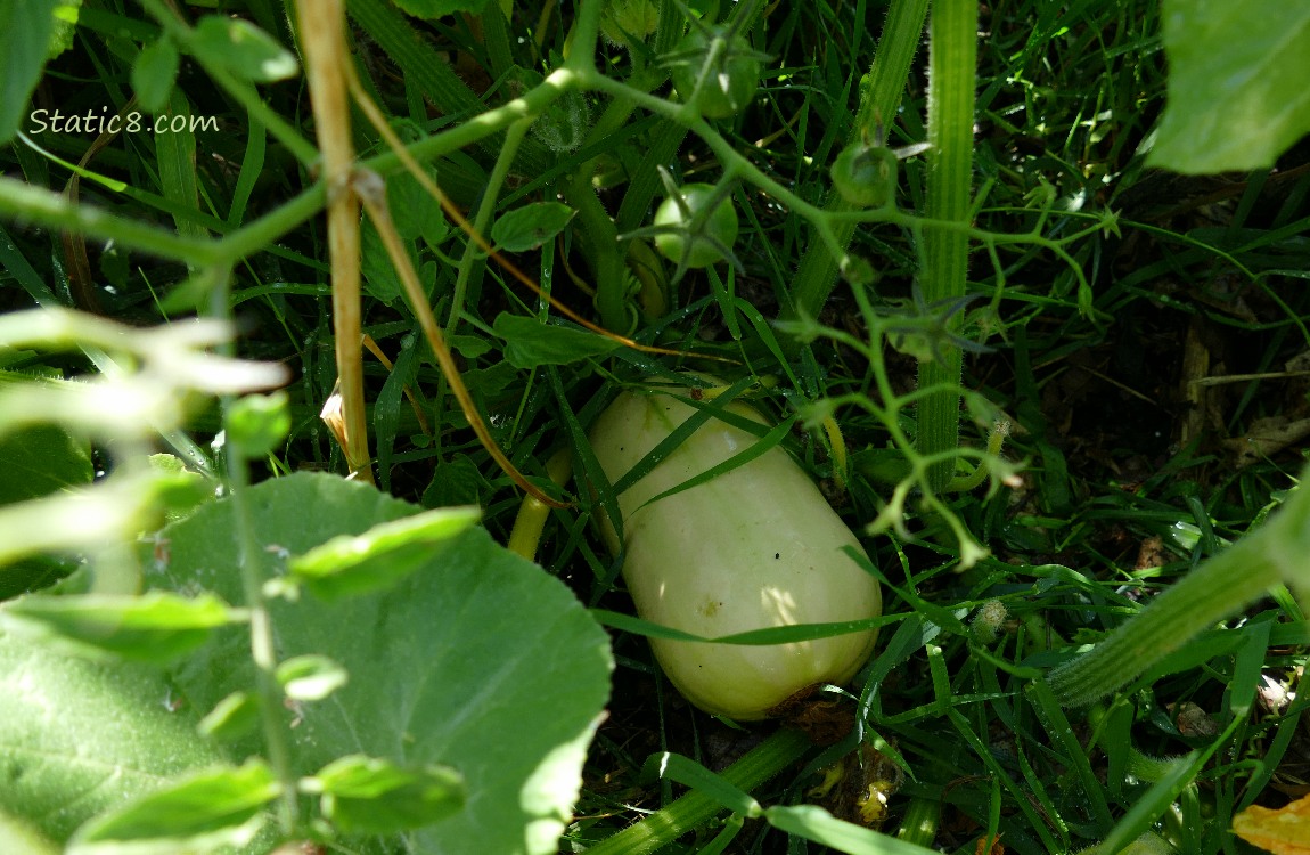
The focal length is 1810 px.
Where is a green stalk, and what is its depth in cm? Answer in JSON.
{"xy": [485, 219], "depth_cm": 71.7}
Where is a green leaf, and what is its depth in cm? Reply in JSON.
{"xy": [378, 552], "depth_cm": 55.4}
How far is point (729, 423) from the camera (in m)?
0.861
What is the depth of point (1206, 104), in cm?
59.8
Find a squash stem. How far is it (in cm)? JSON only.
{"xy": [538, 511], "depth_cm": 85.9}
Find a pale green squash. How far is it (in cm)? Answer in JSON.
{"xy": [733, 559], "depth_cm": 82.4}
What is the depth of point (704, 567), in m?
0.824
